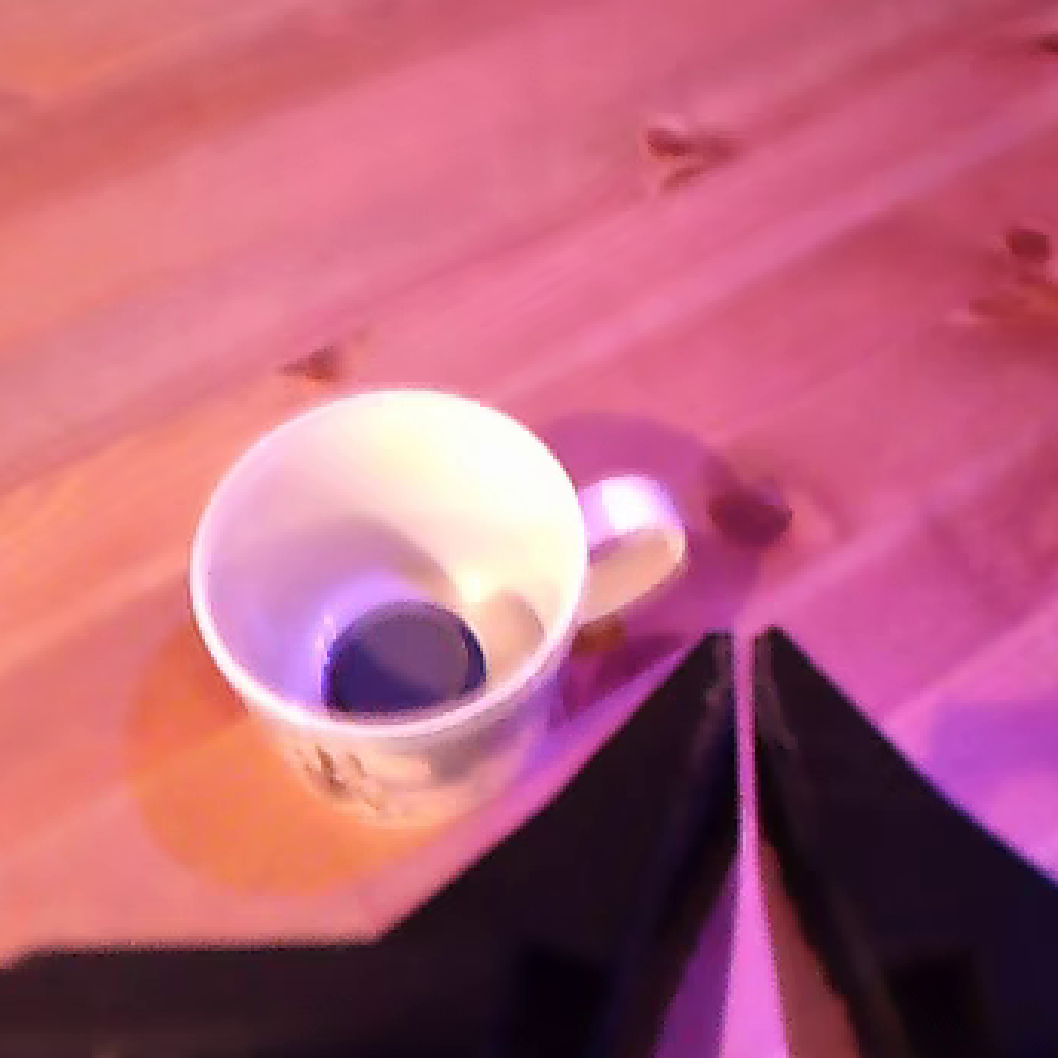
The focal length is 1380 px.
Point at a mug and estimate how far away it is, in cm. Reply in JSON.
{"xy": [414, 496], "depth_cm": 34.8}
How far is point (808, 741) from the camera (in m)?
0.10
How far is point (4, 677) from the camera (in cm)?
35.2
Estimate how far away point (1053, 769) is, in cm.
36.7
